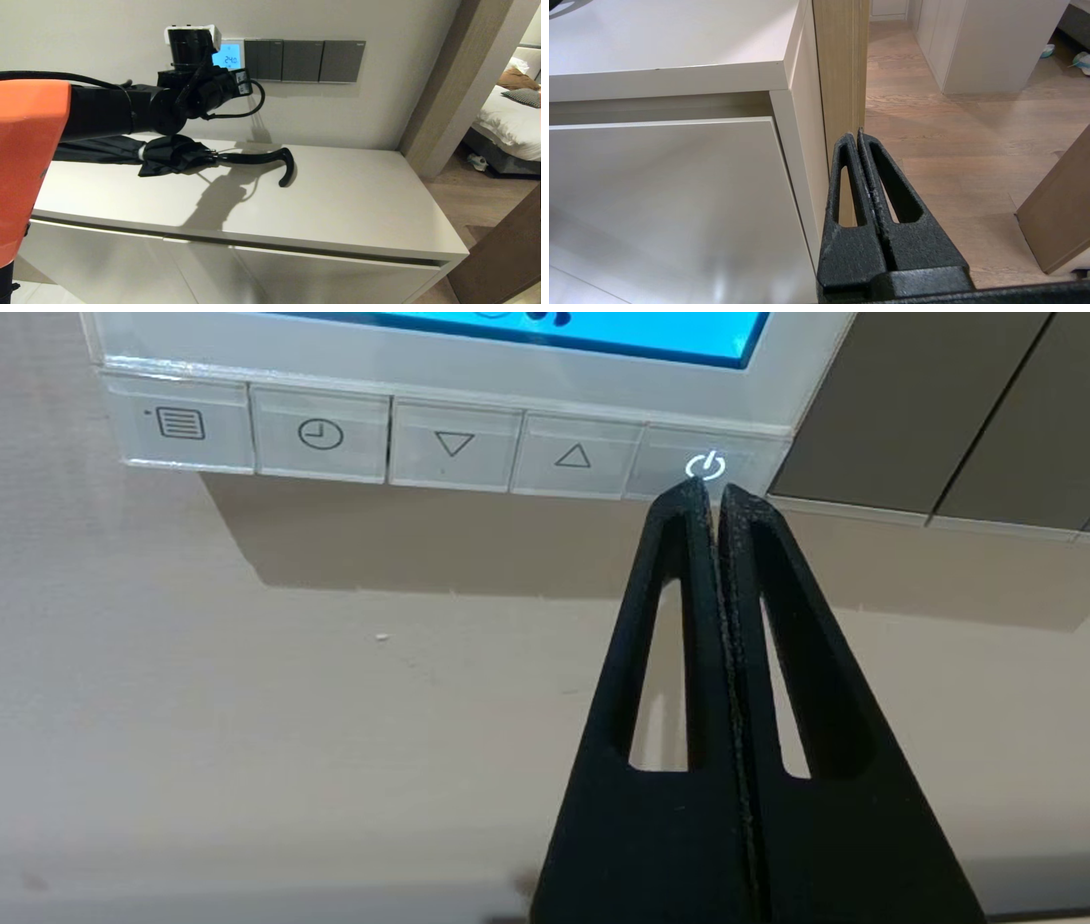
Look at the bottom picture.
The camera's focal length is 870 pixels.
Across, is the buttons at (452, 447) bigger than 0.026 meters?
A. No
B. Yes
A
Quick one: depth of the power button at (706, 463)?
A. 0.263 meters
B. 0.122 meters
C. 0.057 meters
B
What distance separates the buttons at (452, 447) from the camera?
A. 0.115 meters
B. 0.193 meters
A
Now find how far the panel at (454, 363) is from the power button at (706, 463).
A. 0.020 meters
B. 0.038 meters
B
